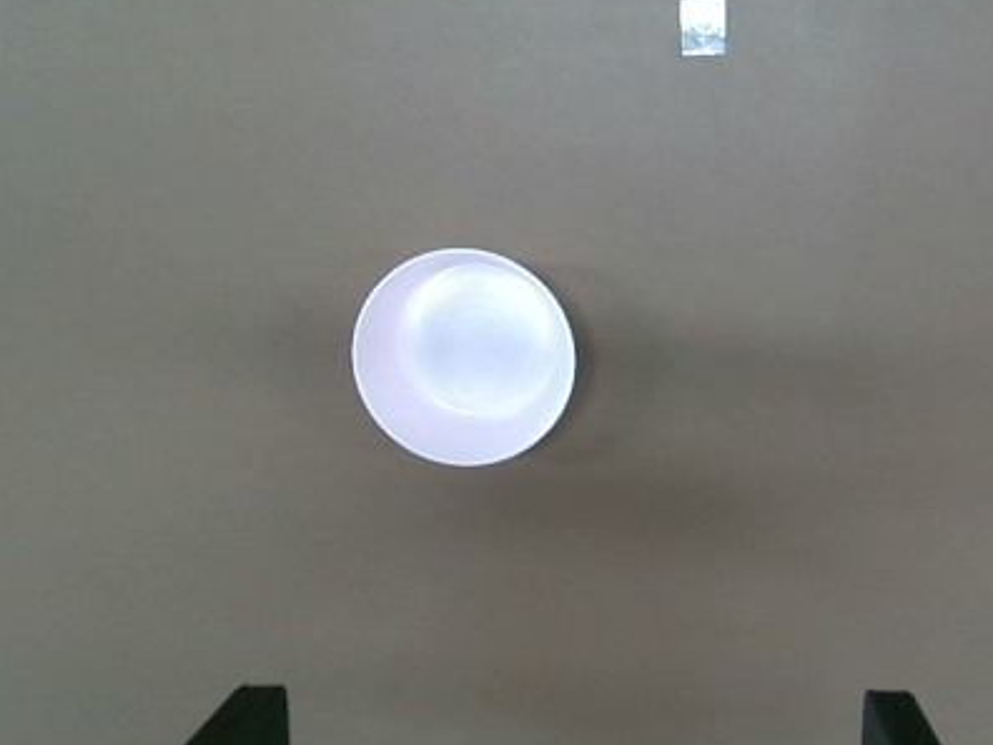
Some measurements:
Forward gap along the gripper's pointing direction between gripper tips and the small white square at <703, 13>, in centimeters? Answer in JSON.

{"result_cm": 38.6}

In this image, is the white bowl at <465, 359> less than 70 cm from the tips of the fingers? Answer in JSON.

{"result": true}

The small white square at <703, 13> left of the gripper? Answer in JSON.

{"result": false}

